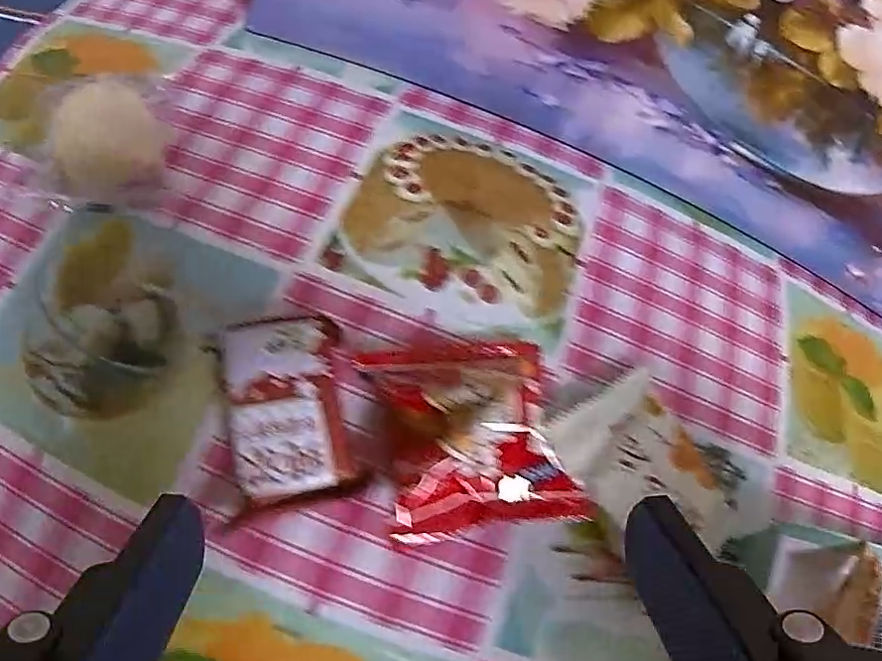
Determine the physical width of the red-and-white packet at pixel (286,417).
0.041 meters

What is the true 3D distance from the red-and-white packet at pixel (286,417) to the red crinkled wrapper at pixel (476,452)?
0.067 meters

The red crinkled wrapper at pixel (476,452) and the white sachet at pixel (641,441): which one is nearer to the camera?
The red crinkled wrapper

